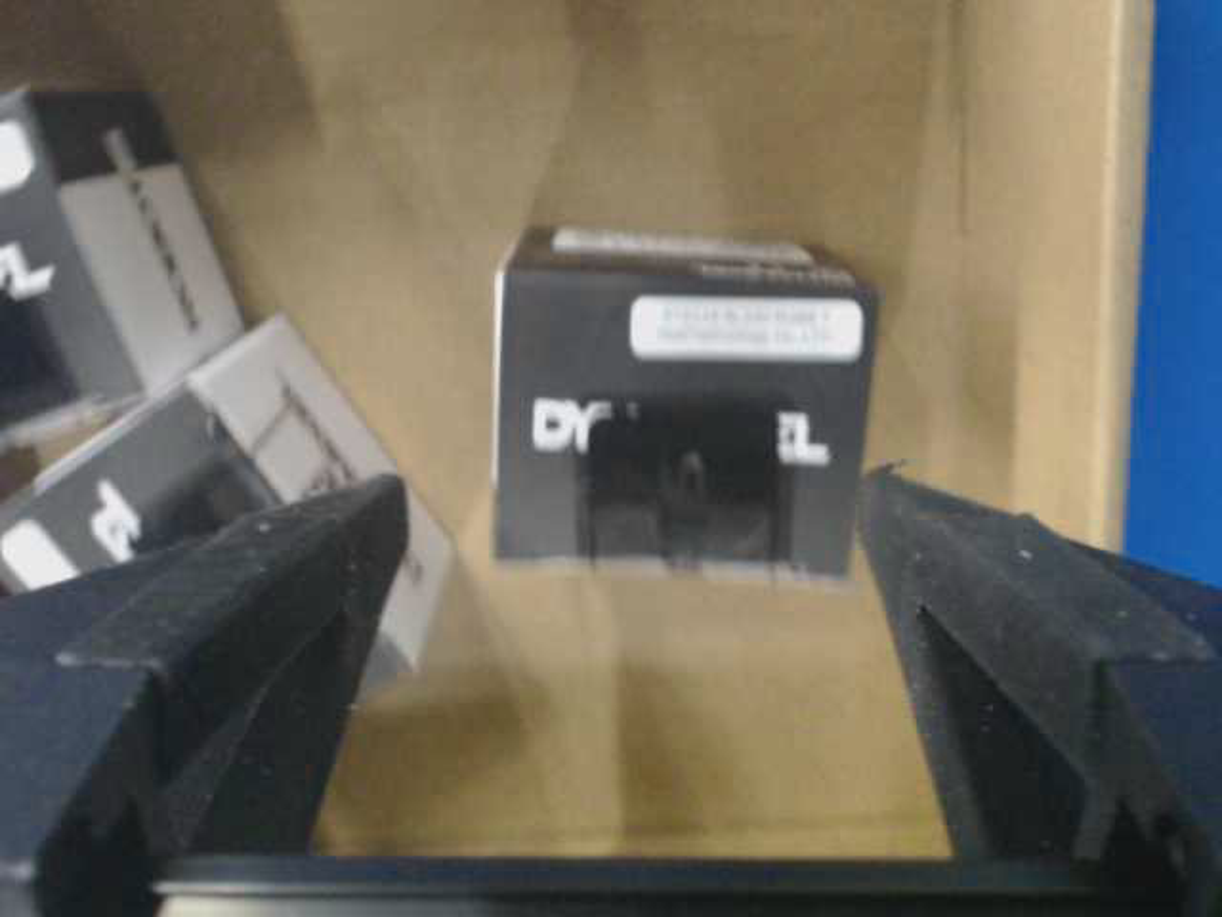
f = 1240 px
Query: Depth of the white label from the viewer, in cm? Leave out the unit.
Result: 18.8
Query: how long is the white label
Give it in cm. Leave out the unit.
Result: 3.5
